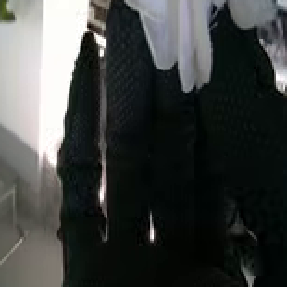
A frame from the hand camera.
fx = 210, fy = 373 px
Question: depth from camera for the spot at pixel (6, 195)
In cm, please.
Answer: 258 centimetres.

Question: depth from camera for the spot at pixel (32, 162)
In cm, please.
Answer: 259 centimetres.

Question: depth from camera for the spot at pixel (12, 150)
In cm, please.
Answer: 266 centimetres.

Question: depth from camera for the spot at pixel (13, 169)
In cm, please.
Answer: 270 centimetres.

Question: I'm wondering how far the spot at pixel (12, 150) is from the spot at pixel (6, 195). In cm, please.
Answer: 33 centimetres.

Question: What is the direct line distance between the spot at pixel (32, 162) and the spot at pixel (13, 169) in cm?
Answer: 34 centimetres.

